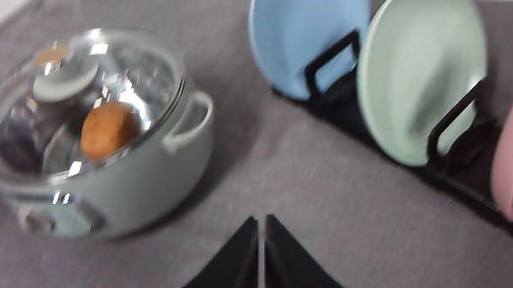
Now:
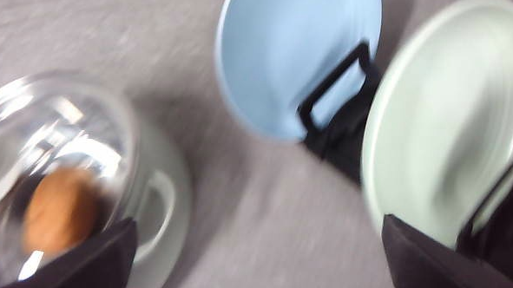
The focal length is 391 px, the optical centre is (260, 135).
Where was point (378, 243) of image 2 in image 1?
[366, 172]
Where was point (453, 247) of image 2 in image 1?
[422, 164]
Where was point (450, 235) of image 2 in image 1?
[420, 155]
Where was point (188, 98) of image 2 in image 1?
[209, 79]
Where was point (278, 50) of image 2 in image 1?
[292, 28]
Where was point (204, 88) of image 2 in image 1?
[223, 73]
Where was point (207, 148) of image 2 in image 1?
[224, 112]
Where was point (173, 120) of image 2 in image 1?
hidden
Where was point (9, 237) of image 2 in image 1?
[53, 161]
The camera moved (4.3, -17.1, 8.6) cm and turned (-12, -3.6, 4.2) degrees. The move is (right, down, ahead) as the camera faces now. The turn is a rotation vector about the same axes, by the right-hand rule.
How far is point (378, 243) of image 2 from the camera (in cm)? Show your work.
Match in image 1: (366, 172)
Lens distortion: small
Corrected for the turn = (366, 172) rotated by (12, 3.6, -4.2) degrees = (393, 81)
Parallax in y = 81 − 243 = -162 px
Pixels from centre = 81 − 135 = -54 px
Depth = (focal length × move down − pixels from centre × move ahead) ÷ parallax = (391 × (-17.1) − (-54) × 8.6) ÷ (-162) = (-6686.1 − (-464.4)) ÷ (-162) = -6221.7 ÷ (-162) = 38.4 cm
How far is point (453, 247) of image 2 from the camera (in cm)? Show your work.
Match in image 1: (422, 164)
Lens distortion: small
Corrected for the turn = (422, 164) rotated by (12, 3.6, -4.2) degrees = (452, 68)
Parallax in y = 68 − 247 = -179 px
Pixels from centre = 68 − 135 = -67 px
Depth = (focal length × move down − pixels from centre × move ahead) ÷ parallax = (391 × (-17.1) − (-67) × 8.6) ÷ (-179) = (-6686.1 − (-576.2)) ÷ (-179) = -6109.9 ÷ (-179) = 34.1 cm
